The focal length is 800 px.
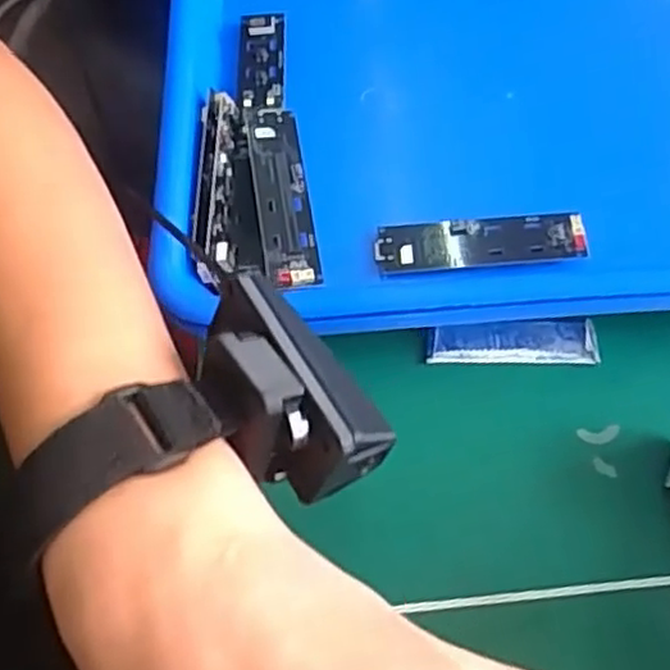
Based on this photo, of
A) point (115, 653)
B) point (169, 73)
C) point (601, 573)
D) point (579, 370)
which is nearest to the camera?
point (115, 653)

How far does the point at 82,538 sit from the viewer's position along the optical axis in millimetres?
208

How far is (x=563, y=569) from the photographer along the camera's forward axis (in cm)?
31.3

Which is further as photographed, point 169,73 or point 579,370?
point 169,73

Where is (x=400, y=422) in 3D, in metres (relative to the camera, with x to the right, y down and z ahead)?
(0.028, 0.036, 0.338)

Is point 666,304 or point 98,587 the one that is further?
point 666,304

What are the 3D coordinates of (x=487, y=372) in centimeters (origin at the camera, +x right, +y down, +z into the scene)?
(6.7, 1.6, 34.7)

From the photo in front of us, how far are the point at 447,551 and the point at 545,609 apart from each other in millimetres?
41

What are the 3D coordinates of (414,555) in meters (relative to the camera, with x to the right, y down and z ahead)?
(0.031, 0.084, 0.317)

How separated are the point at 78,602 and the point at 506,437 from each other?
0.188m

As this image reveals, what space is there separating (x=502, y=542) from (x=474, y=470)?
30mm

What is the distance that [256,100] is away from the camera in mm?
389

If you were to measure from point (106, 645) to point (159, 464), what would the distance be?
0.043m

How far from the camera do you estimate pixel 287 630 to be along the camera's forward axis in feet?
0.648

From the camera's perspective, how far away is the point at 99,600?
0.670ft

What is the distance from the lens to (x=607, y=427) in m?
0.334

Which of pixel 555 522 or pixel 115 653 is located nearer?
pixel 115 653

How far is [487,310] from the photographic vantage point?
12.76 inches

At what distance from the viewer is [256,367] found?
0.234 meters

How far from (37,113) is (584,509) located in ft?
0.840

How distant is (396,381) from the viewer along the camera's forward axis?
13.54 inches

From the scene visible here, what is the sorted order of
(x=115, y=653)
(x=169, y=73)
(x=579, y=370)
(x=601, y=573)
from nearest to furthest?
(x=115, y=653) < (x=601, y=573) < (x=579, y=370) < (x=169, y=73)

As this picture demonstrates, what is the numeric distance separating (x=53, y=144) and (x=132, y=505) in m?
0.135
